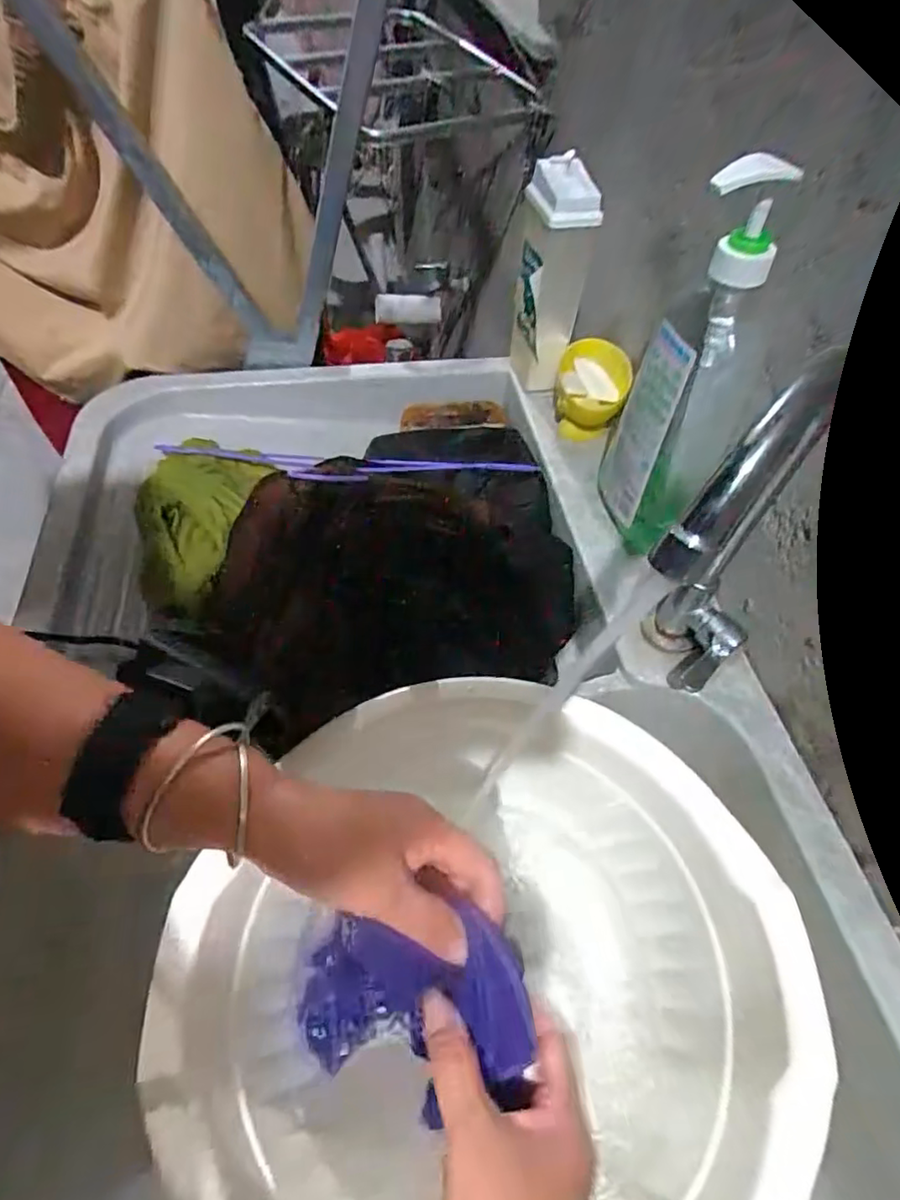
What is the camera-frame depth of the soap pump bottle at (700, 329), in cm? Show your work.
Opposite edges: (781, 159), (627, 550)
Real span parallel to the image plane ≈ 30.1 cm
Span in pixels = sqrt((781 - 627)^2 + (550 - 159)^2) = 420 px
Focal length ≈ 600 px
Depth = focal length * real span / span in pixels = 600 * 30.1 / 420 = 43.0 cm
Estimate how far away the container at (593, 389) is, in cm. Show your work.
Opposite edges: (592, 337), (592, 439)
Real span parallel to the image plane ≈ 10.2 cm
Span in pixels = 439 - 337 = 102 px
Depth = focal length * real span / span in pixels = 600 * 10.2 / 102 = 60.0 cm
